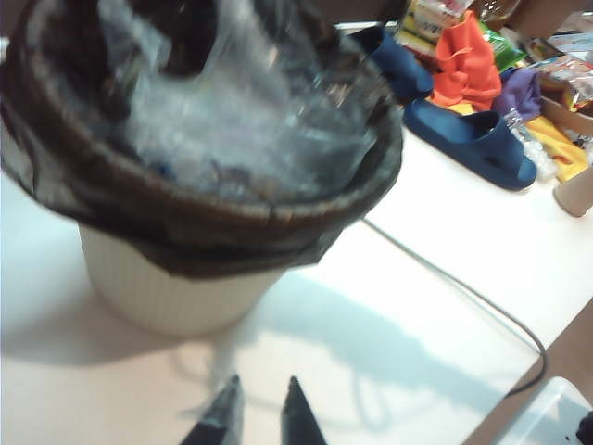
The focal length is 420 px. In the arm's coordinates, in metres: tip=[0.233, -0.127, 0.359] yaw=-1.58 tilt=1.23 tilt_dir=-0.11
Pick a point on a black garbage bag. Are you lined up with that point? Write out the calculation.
Black garbage bag: at (186, 233)
Spot straight below the gripper: below the image
Gap right in the image ≈ -0.029 m
Gap up in the image ≈ 0.107 m
Image right, in the arm's axes = (cos(yaw), sin(yaw)) = (cos(-1.58), sin(-1.58)) = (-0.009, -1.000)
Image up, in the arm's axes = (-sin(yaw), cos(yaw)) = (1.000, -0.009)
Move = gap right × image right + gap up × image up = -0.029 × (-0.009, -1.000) + 0.107 × (1.000, -0.009) = (0.107, 0.028) m
Target = tip + move = (0.233, -0.127) + (0.107, 0.028) = (0.340, -0.099) m
Length of the move = √(0.107² + 0.028²) = 0.111 m
Lined up (within 0.02 m)? 0.111 ≥ 0.02, so no
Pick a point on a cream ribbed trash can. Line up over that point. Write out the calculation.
Cream ribbed trash can: at (158, 288)
Spot straight below the gripper: below the image
Gap right in the image ≈ -0.044 m
Gap up in the image ≈ 0.139 m
Image right, in the arm's axes = (cos(yaw), sin(yaw)) = (cos(-1.58), sin(-1.58)) = (-0.009, -1.000)
Image up, in the arm's axes = (-sin(yaw), cos(yaw)) = (1.000, -0.009)
Move = gap right × image right + gap up × image up = -0.044 × (-0.009, -1.000) + 0.139 × (1.000, -0.009) = (0.139, 0.043) m
Target = tip + move = (0.233, -0.127) + (0.139, 0.043) = (0.372, -0.084) m
Length of the move = √(0.139² + 0.043²) = 0.145 m
Already lined up (within 0.02 m)? 0.145 ≥ 0.02, so no
